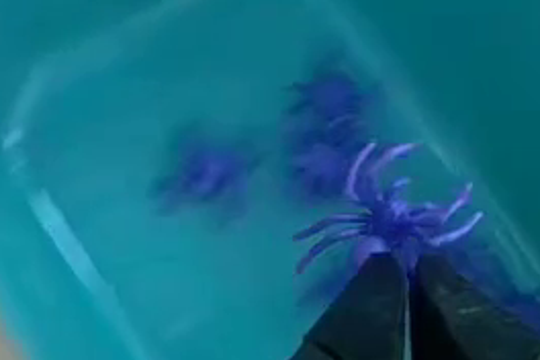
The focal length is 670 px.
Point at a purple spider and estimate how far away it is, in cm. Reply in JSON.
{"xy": [215, 162], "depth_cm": 19.8}
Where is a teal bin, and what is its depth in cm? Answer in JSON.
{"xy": [23, 41], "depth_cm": 18.0}
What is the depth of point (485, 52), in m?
0.18
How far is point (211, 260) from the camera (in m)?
0.19
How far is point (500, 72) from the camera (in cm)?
18.3
